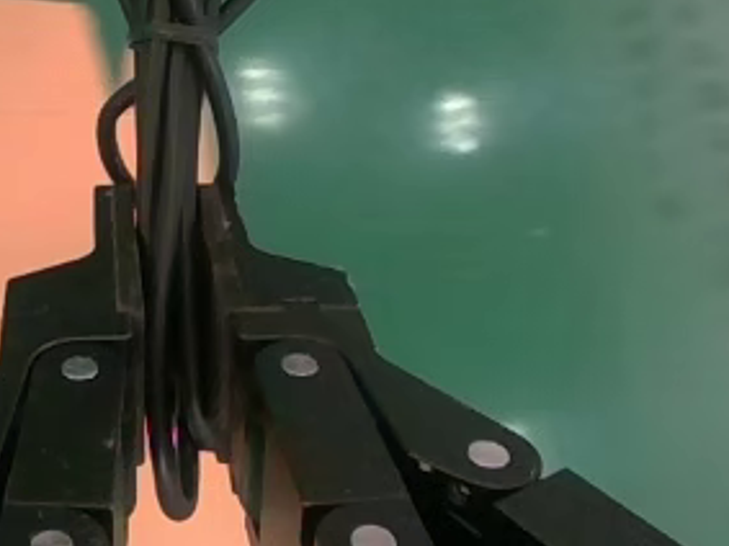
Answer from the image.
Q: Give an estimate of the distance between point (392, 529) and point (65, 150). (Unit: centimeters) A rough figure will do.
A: Approx. 39 centimeters.
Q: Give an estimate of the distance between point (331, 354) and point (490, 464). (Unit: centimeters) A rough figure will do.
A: Approx. 2 centimeters.
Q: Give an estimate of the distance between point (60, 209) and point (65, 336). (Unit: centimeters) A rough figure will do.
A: Approx. 35 centimeters.
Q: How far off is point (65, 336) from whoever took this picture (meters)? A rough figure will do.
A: Approx. 0.12 meters.
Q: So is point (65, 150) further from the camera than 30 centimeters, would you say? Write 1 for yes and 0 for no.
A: 1
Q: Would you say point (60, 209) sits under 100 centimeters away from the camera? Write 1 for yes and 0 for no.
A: 1
